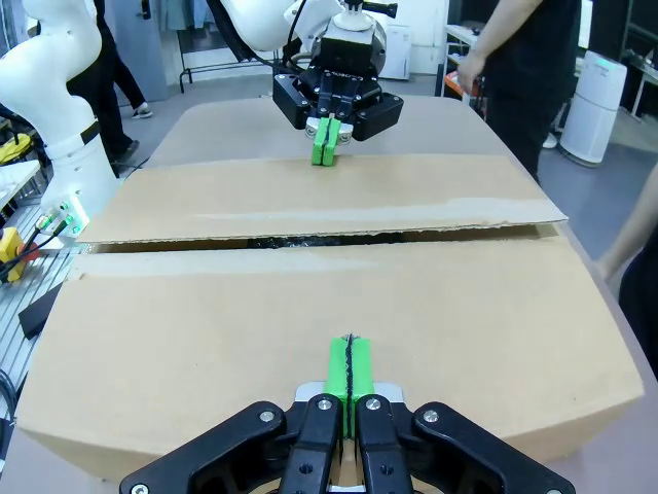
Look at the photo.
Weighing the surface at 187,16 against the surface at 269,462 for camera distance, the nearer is the surface at 269,462.
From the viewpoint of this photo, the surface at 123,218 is 24 cm away.
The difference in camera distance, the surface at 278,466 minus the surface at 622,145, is -264 cm.
